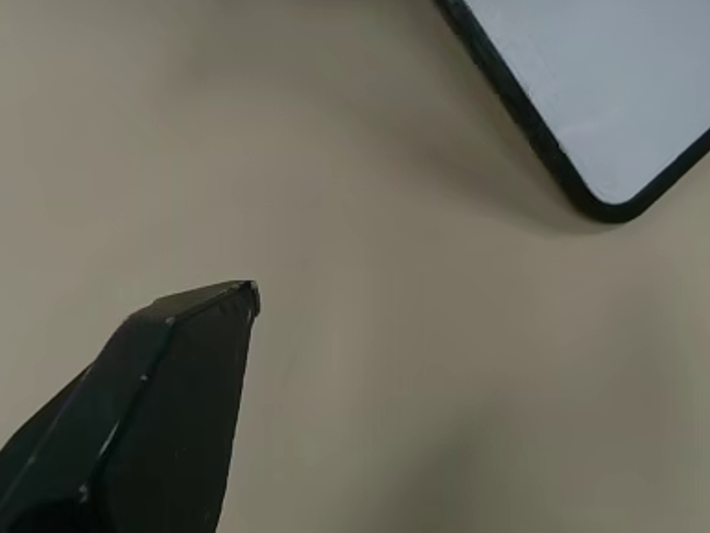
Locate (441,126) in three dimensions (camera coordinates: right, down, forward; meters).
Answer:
(0.019, -0.030, 0.155)

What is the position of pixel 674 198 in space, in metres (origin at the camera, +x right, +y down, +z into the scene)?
(0.069, -0.015, 0.150)

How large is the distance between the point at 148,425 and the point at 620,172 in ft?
0.333

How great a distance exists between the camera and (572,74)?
0.444 feet

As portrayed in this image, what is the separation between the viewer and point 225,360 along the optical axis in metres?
0.092

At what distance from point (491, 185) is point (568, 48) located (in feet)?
0.104

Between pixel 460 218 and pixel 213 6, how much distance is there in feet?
0.247

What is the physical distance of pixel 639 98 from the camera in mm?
138

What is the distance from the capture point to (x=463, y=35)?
13.1 centimetres

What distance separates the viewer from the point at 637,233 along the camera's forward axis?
146 millimetres

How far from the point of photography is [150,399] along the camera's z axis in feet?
0.228

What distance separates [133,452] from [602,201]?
0.322 ft

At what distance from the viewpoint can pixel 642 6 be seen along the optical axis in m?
0.141

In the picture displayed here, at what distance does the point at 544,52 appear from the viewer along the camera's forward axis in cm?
13.4

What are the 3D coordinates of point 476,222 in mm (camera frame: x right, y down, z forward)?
(25, -9, 148)

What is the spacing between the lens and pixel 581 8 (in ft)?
0.451
